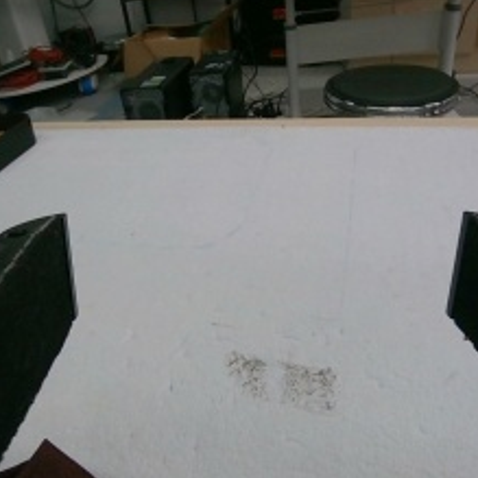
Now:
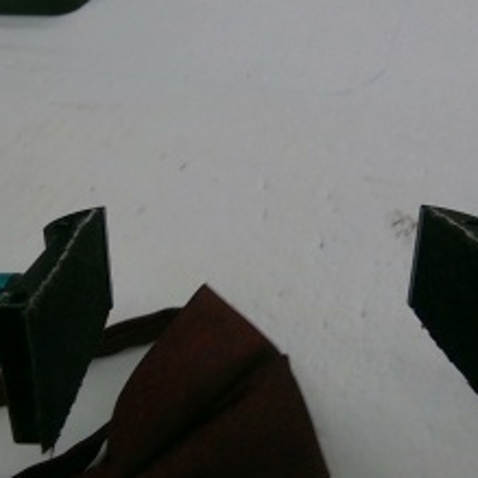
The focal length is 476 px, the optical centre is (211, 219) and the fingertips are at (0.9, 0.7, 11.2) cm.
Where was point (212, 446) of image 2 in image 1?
out of view
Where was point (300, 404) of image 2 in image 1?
out of view
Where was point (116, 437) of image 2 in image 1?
out of view
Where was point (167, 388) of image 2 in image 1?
out of view
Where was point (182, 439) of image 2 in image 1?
out of view
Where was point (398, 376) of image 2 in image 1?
out of view
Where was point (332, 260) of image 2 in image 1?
[177, 401]
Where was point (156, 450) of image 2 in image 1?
out of view
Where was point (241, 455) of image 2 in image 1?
out of view
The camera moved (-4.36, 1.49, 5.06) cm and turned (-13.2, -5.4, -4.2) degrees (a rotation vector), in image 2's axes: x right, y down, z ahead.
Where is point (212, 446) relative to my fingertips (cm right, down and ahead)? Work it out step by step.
In image 1: out of view, so can't triangulate
Depth ~ 12.4 cm
Right of the camera = (x - centre x) * depth / focal length = (212 - 211) * 12.4 / 476 = 0.0 cm
Down from the camera = (y - centre y) * depth / focal length = (446 - 219) * 12.4 / 476 = 5.9 cm
From the fingertips = (right, down, depth) - fingertips = (0.0, 5.9, 12.4) - (0.9, 0.7, 11.2) = (-0.9, 5.2, 1.2) cm
If I closed now, would that point be between the fingertips? no
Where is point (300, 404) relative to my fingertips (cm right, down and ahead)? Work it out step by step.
In image 1: out of view, so can't triangulate
Depth ~ 13.5 cm
Right of the camera = (x - centre x) * depth / focal length = (300 - 211) * 13.5 / 476 = 2.5 cm
Down from the camera = (y - centre y) * depth / focal length = (404 - 219) * 13.5 / 476 = 5.2 cm
From the fingertips = (right, down, depth) - fingertips = (2.5, 5.2, 13.5) - (0.9, 0.7, 11.2) = (1.6, 4.5, 2.3) cm
If I closed now, would that point be between the fingertips? no
